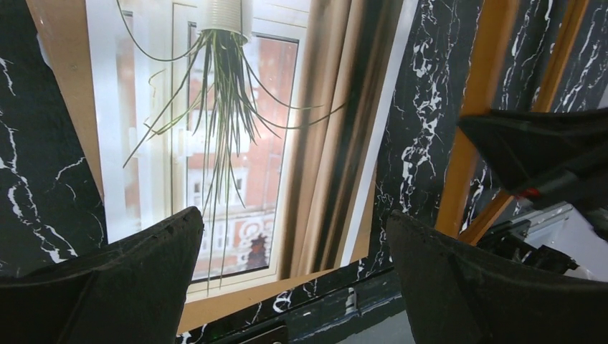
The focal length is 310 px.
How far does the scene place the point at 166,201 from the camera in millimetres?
295

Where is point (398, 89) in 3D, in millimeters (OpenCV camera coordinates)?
(122, -104, 377)

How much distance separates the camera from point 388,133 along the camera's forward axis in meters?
0.398

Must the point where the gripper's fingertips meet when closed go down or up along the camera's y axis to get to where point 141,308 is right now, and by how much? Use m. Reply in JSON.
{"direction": "down", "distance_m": 0.022}

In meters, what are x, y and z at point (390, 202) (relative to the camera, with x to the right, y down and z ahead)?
(0.134, 0.040, 0.453)

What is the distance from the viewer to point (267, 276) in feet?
1.290

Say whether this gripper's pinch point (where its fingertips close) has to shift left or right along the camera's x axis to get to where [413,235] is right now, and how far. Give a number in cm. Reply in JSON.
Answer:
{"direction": "right", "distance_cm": 4.5}

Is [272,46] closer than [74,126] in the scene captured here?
No

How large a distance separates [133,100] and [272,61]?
124 mm

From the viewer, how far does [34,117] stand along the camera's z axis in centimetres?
22.7

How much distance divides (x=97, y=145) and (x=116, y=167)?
0.023 m

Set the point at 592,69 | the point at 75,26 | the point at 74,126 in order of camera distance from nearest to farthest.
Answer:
the point at 75,26 < the point at 74,126 < the point at 592,69

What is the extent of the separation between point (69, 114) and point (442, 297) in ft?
0.895

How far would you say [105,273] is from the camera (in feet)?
0.243

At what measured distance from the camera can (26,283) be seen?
0.053 metres

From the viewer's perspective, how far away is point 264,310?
42.2cm

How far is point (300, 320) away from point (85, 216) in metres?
0.329

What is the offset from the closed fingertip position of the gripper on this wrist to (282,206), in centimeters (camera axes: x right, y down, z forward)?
(-1.6, 1.9, 21.1)

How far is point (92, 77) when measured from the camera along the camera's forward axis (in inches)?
9.04

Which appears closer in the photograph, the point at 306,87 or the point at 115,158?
the point at 115,158

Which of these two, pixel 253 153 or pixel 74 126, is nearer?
pixel 74 126

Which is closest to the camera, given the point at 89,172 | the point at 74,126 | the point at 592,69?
the point at 74,126

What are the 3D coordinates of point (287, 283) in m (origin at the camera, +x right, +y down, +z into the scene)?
(-0.014, 0.145, 0.415)

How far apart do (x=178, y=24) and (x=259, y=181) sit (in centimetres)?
16.4

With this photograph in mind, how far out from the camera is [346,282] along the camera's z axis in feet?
1.575

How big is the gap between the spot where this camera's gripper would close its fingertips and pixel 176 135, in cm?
17.3

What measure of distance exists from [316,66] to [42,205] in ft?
0.890
